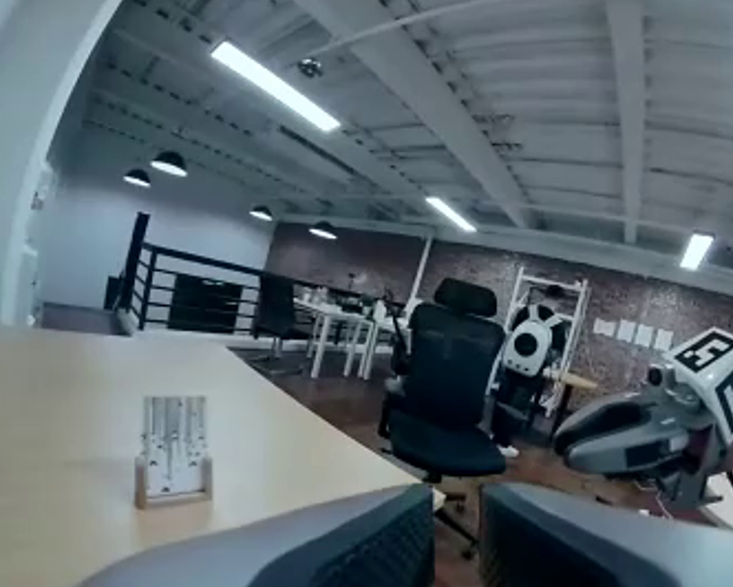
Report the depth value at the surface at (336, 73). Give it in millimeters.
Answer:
2980 mm
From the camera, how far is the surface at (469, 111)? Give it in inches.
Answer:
119.4 in
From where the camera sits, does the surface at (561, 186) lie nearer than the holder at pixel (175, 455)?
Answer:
no
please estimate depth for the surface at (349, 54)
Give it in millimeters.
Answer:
2651 mm
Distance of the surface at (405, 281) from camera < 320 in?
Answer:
yes
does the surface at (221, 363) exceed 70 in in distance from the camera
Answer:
no
